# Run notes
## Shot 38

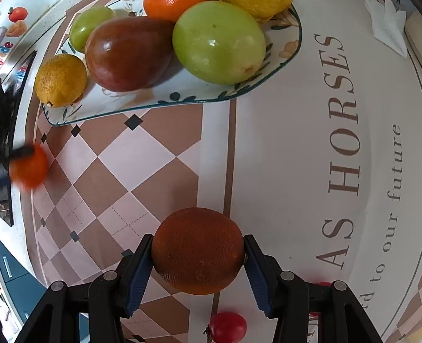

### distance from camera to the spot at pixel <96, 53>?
8.7 cm

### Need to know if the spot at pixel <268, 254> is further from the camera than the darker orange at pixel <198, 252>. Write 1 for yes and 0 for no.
1

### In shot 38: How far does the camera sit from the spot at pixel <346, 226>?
11.2 cm

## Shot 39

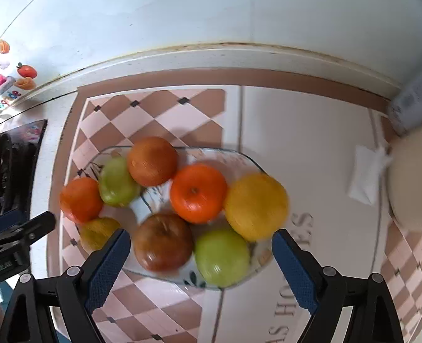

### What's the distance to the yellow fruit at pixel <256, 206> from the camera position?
15.3 cm

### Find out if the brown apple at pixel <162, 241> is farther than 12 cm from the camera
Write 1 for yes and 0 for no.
1

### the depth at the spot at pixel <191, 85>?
27.0 cm

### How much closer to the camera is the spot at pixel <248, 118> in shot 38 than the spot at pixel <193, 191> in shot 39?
5.1 cm

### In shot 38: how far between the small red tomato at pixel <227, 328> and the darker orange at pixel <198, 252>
8.7 cm

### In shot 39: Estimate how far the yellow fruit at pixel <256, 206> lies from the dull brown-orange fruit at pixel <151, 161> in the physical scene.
10.5 cm

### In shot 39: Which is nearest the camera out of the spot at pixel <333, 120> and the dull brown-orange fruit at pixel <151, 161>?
The dull brown-orange fruit at pixel <151, 161>

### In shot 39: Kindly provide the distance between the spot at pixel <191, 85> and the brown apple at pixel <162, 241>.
22.1 cm

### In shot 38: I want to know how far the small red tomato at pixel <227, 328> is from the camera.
10.8 cm

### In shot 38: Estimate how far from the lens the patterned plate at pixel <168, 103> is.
11.2 cm

